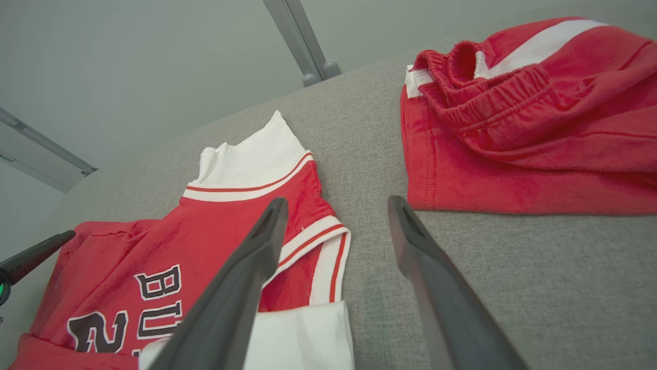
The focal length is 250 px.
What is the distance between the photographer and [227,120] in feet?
1.30

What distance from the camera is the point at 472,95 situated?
0.16m

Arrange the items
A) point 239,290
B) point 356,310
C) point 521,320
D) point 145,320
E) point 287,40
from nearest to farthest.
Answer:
point 239,290 < point 521,320 < point 356,310 < point 145,320 < point 287,40

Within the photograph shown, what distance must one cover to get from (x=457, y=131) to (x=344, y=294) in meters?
0.13

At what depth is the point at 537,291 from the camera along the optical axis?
4.91 inches

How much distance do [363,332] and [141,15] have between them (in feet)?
2.44

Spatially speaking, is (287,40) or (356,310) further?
(287,40)

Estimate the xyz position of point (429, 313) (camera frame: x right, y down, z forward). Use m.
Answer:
(0.027, 0.035, 0.067)

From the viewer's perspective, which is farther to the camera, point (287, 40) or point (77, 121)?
point (77, 121)

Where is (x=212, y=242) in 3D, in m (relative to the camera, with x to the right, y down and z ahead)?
(-0.099, 0.051, 0.211)

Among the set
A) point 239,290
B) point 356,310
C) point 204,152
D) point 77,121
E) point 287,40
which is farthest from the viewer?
point 77,121

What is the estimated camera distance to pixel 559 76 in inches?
6.59

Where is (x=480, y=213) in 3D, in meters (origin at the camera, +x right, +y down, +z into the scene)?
(0.094, 0.020, 0.156)

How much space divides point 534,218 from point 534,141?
45 mm

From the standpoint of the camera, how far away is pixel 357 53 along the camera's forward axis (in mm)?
616

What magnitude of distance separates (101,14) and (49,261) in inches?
20.97

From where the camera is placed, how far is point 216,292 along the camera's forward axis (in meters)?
0.07

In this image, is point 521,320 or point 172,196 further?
point 172,196

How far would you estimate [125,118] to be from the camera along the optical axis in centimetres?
75.6

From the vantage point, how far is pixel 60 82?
65.8cm

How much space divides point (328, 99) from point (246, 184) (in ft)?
0.48

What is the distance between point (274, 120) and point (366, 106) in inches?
4.34

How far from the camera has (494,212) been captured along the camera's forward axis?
15.1 centimetres
